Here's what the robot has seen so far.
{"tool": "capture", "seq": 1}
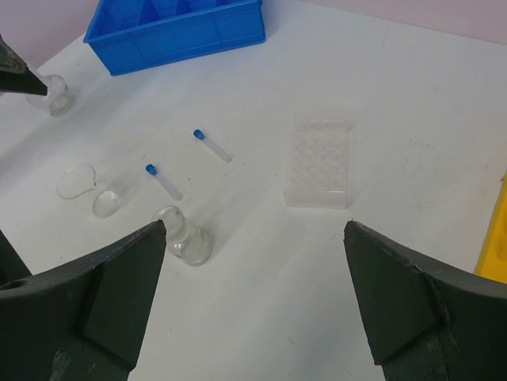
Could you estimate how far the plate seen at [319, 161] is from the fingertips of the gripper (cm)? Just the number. 30.6
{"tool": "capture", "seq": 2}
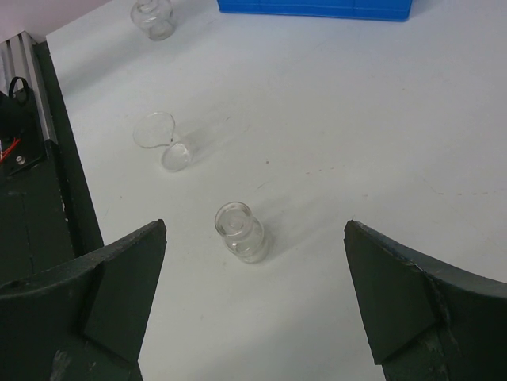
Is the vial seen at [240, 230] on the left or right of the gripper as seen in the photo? left
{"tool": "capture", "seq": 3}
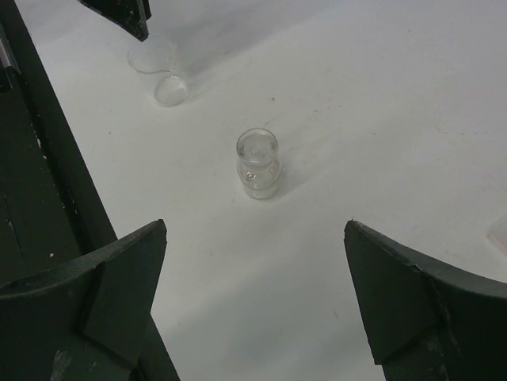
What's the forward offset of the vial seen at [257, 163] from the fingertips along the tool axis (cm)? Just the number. 11.7
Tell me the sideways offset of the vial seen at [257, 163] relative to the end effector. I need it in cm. right by 0.2
